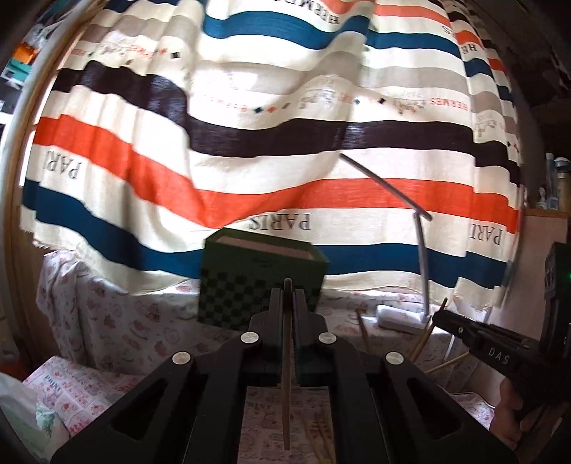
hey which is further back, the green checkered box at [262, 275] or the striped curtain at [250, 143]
The striped curtain.
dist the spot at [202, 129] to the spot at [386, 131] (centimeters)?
36.3 cm.
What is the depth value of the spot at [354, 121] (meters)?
0.406 m.
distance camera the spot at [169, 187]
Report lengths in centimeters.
29.9 cm.
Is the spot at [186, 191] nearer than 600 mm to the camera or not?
Yep.
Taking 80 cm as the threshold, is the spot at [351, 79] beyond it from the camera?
Nope.
